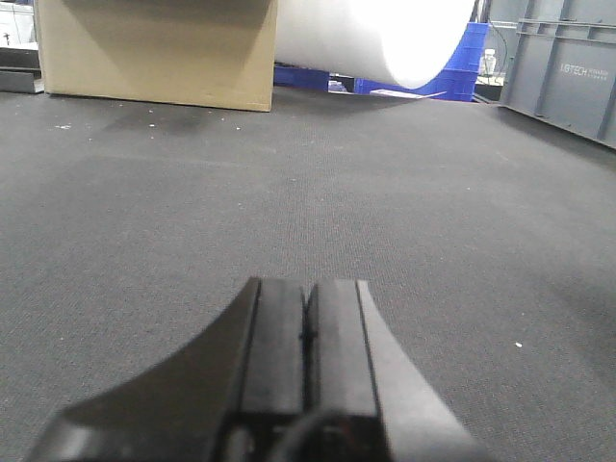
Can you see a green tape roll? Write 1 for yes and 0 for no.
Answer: 0
I want to know how far the spot at <417, 398> is from the camera. Measure in centimeters.
Answer: about 7.3 centimeters
If you measured from the camera, would the spot at <255, 314> or the spot at <310, 73> be closer?
Answer: the spot at <255, 314>
